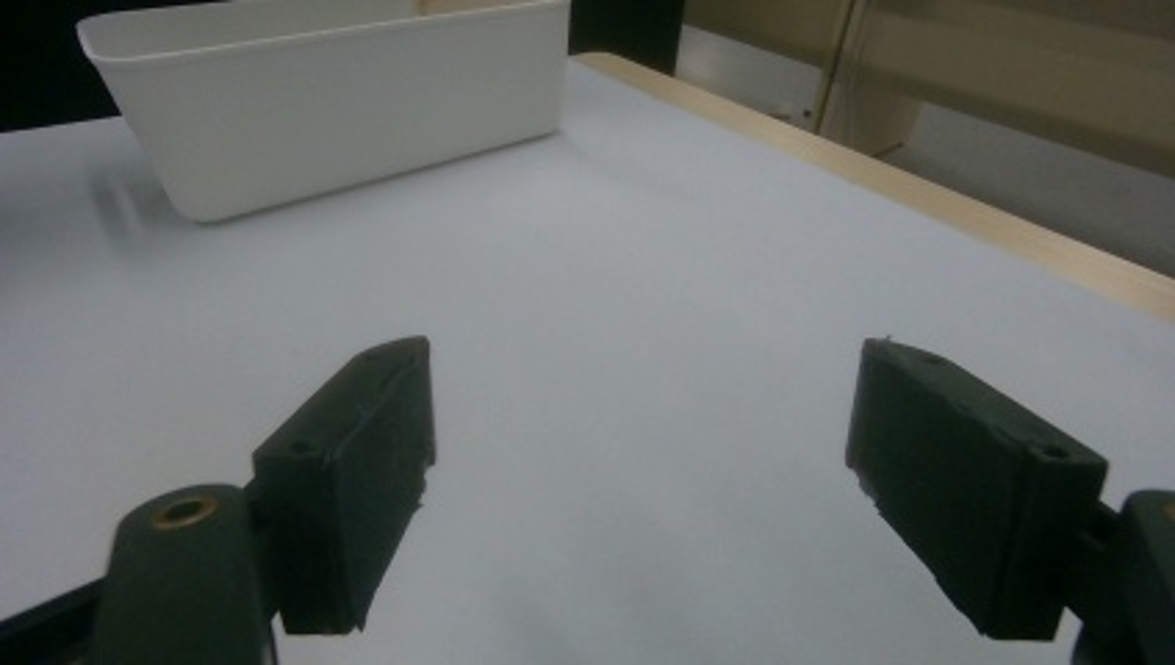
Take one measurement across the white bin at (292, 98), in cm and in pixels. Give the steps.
Actual size: about 25.3 cm
Opposite edges: (128, 119), (561, 80)
Apparent size = sqrt((561 - 128)^2 + (119 - 80)^2) = 435 px
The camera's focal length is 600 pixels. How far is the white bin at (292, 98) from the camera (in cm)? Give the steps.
Depth = focal length * actual size / apparent size = 600 * 25.3 / 435 = 34.9 cm
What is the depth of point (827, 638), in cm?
18.2
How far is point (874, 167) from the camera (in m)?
0.466
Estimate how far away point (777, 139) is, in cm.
50.3
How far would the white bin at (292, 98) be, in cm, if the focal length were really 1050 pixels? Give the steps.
Depth = focal length * actual size / apparent size = 1050 * 25.3 / 435 = 61.1 cm
